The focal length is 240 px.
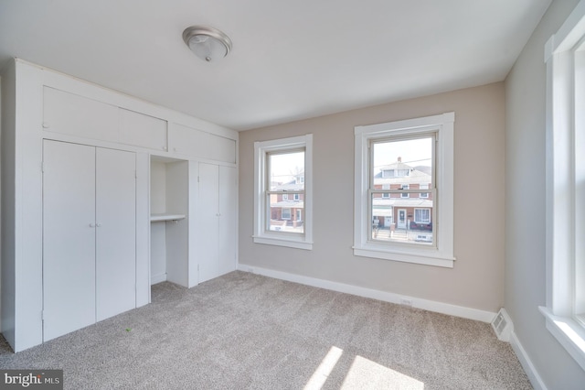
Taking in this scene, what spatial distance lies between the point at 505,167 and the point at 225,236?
3.81 metres

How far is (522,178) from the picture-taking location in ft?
6.35

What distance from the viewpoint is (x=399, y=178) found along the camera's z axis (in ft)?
9.84

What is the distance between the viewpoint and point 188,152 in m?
3.44

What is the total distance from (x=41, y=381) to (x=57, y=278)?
2.81ft

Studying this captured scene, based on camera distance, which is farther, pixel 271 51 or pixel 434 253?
pixel 434 253

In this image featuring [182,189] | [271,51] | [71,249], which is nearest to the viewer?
[271,51]

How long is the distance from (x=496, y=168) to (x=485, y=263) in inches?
38.9

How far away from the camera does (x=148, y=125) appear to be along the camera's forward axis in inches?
117

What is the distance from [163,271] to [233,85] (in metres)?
3.00

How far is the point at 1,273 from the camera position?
88.2 inches

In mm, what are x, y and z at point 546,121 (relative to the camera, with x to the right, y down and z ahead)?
(1627, -472, 1518)

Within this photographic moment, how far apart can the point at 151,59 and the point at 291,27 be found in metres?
1.26

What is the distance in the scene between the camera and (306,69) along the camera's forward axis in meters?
2.21

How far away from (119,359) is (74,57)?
101 inches

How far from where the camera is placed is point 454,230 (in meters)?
2.62

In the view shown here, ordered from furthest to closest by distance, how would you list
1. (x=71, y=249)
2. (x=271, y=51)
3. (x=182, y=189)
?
(x=182, y=189)
(x=71, y=249)
(x=271, y=51)

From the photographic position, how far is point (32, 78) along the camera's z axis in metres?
2.09

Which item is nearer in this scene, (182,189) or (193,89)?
(193,89)

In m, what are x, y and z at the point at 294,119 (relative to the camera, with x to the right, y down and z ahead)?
(0.04, -1.16, 3.64)

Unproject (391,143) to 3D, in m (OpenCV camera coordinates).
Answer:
(1.30, -0.67, 3.09)

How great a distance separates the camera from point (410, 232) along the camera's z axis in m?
2.95

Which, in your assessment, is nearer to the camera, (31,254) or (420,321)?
(31,254)
